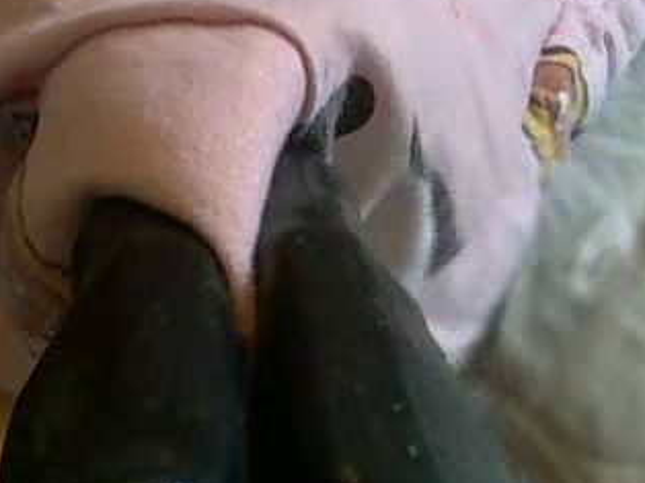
- the surface at (x=288, y=62) z distance from camera: 88 mm
- line length the surface at (x=122, y=155) to the surface at (x=288, y=62): 24 mm
- range the surface at (x=79, y=31) to the surface at (x=325, y=294): 46 mm
- the surface at (x=374, y=68) camera range: 113 mm
- the surface at (x=325, y=294) observed depth: 65 mm
- Euclidean the surface at (x=276, y=157)–the surface at (x=374, y=68): 38 mm
- range to the surface at (x=122, y=155): 73 mm
- the surface at (x=276, y=157) camera range: 80 mm
